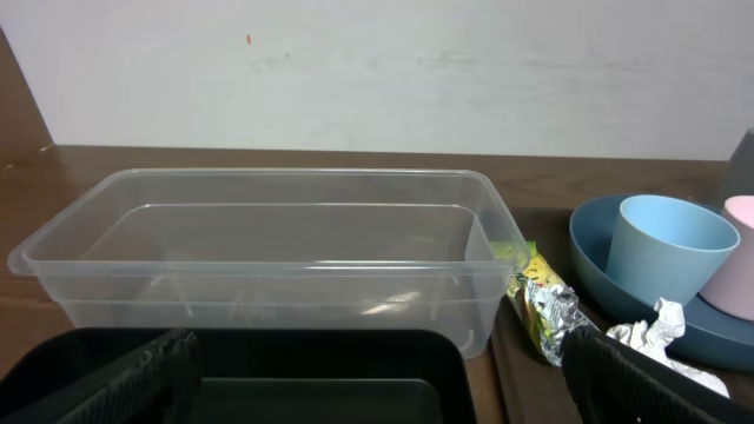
- Turning the image 90 degrees counterclockwise, in which half would the plate seen at (715,343) land, bottom or top?
[1] top [2] bottom
- 1
- If a pan meant to centre the white tissue seen at (648,340) went the wrong way, which edge of the view would the white tissue seen at (648,340) drift toward, left or right?
[1] right [2] left
- 1
- Which side of the plate seen at (715,343) do I nudge, right or left, so it ends up closer to the middle of the image?
[1] left [2] right
- 2
